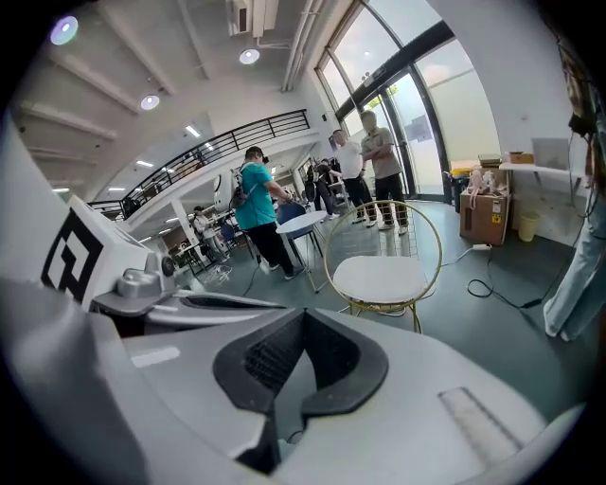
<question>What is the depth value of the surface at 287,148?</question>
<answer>13.7 ft</answer>
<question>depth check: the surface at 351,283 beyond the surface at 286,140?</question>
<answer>No</answer>
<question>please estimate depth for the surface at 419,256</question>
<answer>3.9 ft</answer>
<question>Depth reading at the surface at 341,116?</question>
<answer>10.4 ft</answer>
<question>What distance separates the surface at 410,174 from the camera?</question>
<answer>7.5 ft</answer>
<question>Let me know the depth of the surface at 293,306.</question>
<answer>4.1 ft</answer>
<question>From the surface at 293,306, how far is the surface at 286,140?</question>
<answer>15.6 ft</answer>
